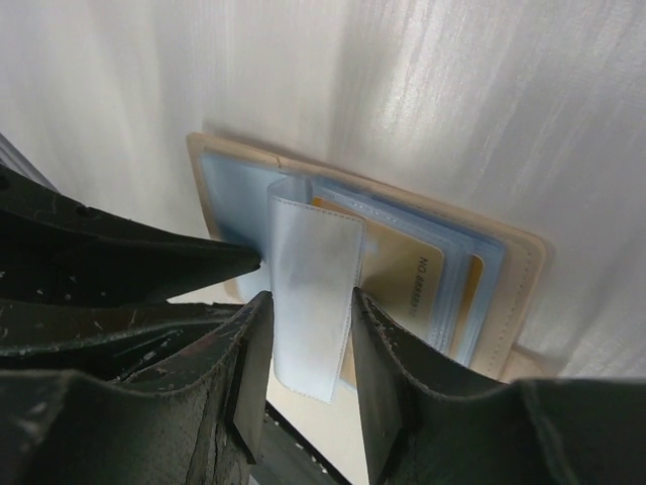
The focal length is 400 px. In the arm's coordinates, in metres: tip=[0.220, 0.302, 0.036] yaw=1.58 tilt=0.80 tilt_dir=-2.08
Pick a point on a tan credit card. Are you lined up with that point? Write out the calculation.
Tan credit card: pixel (399, 267)
Going straight down, the gripper lands at: (334, 285)
Offset right in the image ≈ 0.024 m
Offset up in the image ≈ 0.017 m
Image right, in the arm's axes = (cos(yaw), sin(yaw)) = (cos(1.58), sin(1.58)) = (-0.009, 1.000)
Image up, in the arm's axes = (-sin(yaw), cos(yaw)) = (-1.000, -0.009)
Move = offset right × image right + offset up × image up = 0.024 × (-0.009, 1.000) + 0.017 × (-1.000, -0.009) = (-0.017, 0.024) m
New position = tip + move = (0.220, 0.302) + (-0.017, 0.024) = (0.203, 0.326) m
Length of the move = √((-0.017)² + 0.024²) = 0.029 m
Lined up (within 0.02 m)? 0.029 ≥ 0.02, so no
